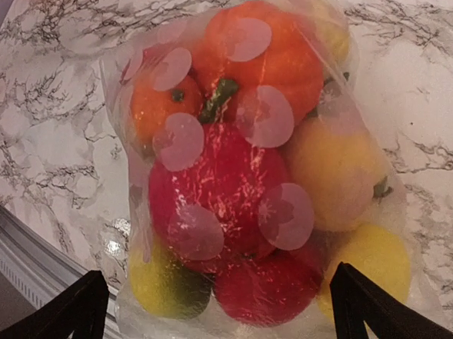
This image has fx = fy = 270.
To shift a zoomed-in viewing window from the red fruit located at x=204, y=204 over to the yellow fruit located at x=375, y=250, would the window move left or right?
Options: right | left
right
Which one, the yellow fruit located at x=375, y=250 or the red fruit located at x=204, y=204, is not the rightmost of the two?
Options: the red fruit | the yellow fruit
the red fruit
